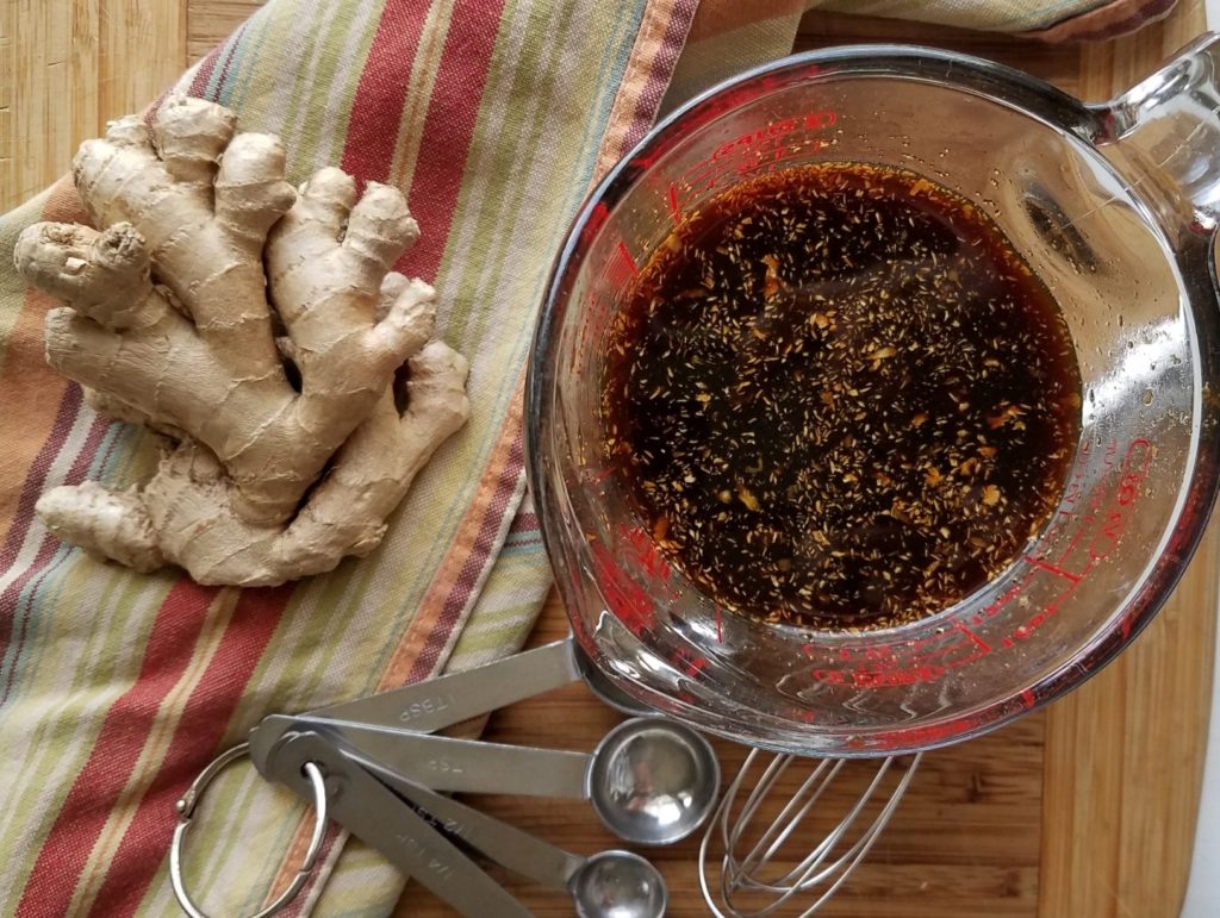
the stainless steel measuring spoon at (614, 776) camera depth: 37.3 cm
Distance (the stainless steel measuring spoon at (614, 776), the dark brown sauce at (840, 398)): 9.9 cm
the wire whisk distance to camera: 37.3 cm
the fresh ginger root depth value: 34.9 cm
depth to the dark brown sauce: 36.0 cm
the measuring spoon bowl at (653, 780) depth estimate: 37.4 cm
